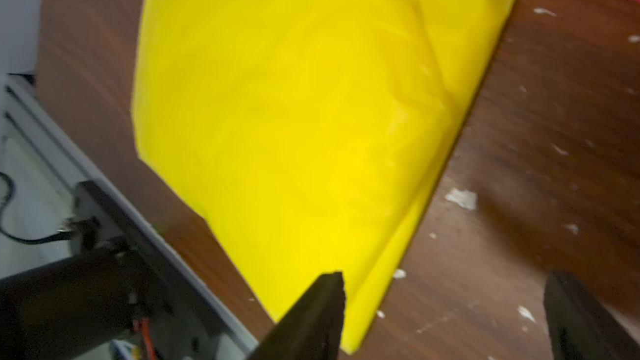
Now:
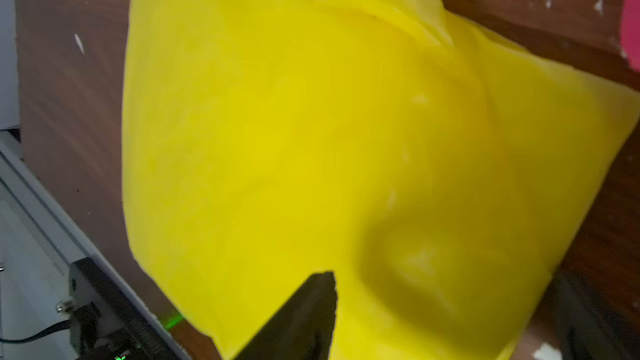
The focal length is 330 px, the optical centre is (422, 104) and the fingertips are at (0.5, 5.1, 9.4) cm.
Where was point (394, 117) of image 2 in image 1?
[352, 14]
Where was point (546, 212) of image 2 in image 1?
[452, 79]
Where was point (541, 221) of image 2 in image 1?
[449, 86]
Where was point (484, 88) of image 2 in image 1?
out of view
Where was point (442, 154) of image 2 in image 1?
[384, 39]
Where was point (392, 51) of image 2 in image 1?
out of view
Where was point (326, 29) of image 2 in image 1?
out of view
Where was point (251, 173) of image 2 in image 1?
[244, 68]
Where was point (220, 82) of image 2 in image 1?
out of view
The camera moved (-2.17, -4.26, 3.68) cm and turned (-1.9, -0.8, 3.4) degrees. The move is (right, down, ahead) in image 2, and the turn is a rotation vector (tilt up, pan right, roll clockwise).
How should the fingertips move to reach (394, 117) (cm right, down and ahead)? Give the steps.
Same point in image 1: (352, 14)
Lens distortion: small
Without the rotation = (352, 14) rotated by (1.9, 0.8, -3.4) degrees = (351, 7)
Disparity in y = 7 - 117 = -110 px
Pixels from centre = 7 - 104 = -97 px
Depth = (focal length · move down - pixels from centre · move ahead) / disparity = (330 · (-4.26) - (-97) · 3.68) / (-110) = (-1405.8 - (-356.96)) / (-110) = -1048.84 / (-110) = 9.5 cm
Right of the camera = (x - centre x) · depth / focal length = (394 - 422) · 9.5 / 330 = -0.8 cm
Down from the camera = (y - centre y) · depth / focal length = (117 - 104) · 9.5 / 330 = 0.4 cm
Offset = (right, down, depth) - fingertips = (-0.8, 0.4, 9.5) - (0.5, 5.1, 9.4) = (-1.3, -4.7, 0.1) cm
Between the fingers? no
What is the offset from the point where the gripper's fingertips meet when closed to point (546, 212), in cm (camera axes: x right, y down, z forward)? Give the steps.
Same point in image 1: (452, 79)
Lens distortion: small
Without the rotation = (452, 79) rotated by (1.9, 0.8, -3.4) degrees = (455, 66)
Disparity in y = 66 - 212 = -146 px
Pixels from centre = 66 - 104 = -38 px
Depth = (focal length · move down - pixels from centre · move ahead) / disparity = (330 · (-4.26) - (-38) · 3.68) / (-146) = (-1405.8 - (-139.84)) / (-146) = -1265.96 / (-146) = 8.7 cm
Right of the camera ≈ 3.3 cm
Down from the camera ≈ 2.6 cm
Offset = (right, down, depth) - fingertips = (3.3, 2.6, 8.7) - (0.5, 5.1, 9.4) = (2.8, -2.5, -0.7) cm
Between the fingers? no
